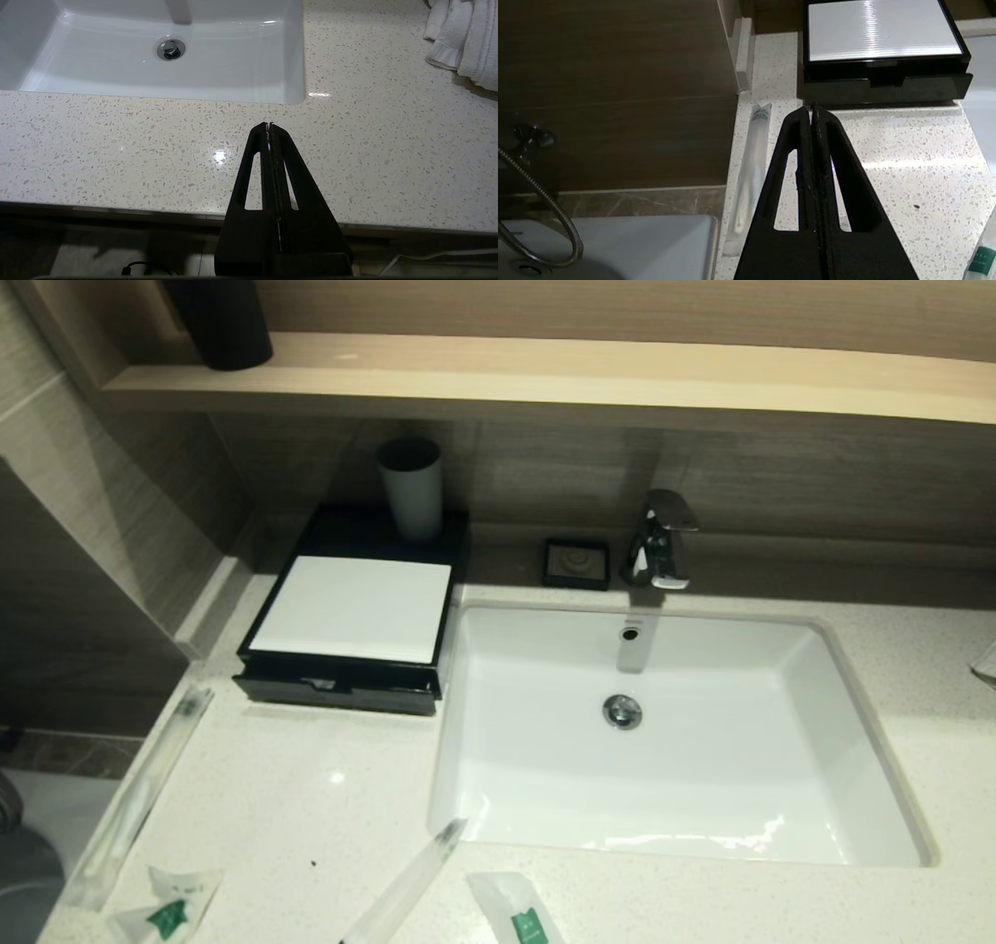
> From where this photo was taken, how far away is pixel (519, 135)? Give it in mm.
676
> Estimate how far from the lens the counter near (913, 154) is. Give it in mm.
437
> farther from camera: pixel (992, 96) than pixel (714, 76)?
yep
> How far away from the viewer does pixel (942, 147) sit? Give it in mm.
436
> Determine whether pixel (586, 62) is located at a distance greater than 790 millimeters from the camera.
nope
